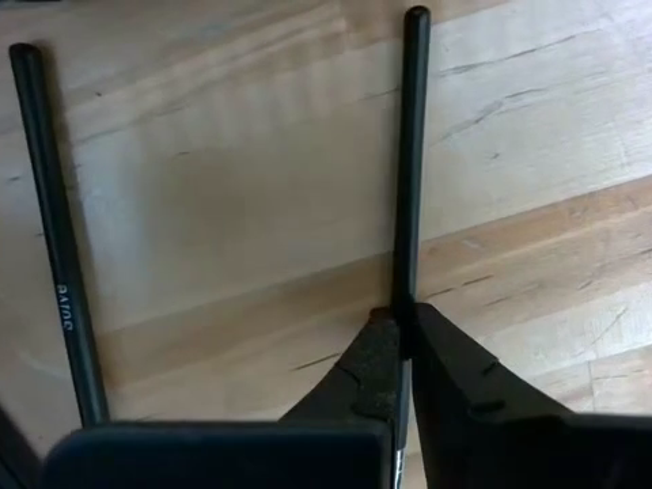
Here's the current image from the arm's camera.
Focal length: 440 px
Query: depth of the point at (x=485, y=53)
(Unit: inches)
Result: 3.3 in
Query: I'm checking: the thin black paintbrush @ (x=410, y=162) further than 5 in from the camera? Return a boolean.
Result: False
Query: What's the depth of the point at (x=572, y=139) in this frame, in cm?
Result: 8.9 cm
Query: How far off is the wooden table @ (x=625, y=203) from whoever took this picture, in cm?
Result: 9.3 cm
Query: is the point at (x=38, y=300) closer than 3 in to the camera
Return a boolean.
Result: False
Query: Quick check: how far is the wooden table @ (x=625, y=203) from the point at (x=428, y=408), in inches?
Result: 2.5 in
